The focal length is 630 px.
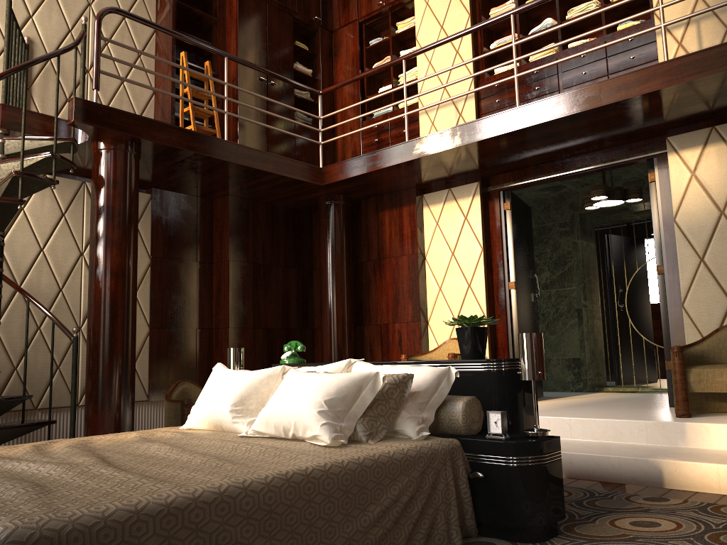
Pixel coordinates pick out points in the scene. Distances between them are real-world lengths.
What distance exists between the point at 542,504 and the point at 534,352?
0.55 meters

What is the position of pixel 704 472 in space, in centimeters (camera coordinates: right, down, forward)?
(162, 95, 300)

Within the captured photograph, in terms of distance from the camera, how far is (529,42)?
5.44 m

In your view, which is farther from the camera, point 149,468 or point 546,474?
point 546,474

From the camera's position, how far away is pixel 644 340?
6199 mm

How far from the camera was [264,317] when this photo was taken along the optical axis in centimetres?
595

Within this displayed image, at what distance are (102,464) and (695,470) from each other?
2668 millimetres

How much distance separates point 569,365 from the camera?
6352mm

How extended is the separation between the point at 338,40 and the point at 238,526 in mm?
6027

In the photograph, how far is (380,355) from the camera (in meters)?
5.80

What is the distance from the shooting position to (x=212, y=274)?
19.2 ft

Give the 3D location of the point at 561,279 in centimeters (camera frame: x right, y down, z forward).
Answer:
(204, 7, 648)

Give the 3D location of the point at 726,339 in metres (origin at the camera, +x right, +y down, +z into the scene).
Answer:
(2.26, 0.42, 3.92)

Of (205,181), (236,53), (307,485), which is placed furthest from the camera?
(236,53)

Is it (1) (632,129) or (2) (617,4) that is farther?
(1) (632,129)

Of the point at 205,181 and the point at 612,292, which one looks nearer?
the point at 205,181

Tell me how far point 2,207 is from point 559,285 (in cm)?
502

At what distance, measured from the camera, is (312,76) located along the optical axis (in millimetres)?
6609

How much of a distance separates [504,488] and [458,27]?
4497 millimetres

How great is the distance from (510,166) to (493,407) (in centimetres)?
299

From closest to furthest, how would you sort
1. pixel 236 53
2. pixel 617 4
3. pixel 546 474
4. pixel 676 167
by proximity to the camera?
pixel 546 474 < pixel 617 4 < pixel 676 167 < pixel 236 53

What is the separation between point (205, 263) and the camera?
5.80m

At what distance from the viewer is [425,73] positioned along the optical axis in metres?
5.85
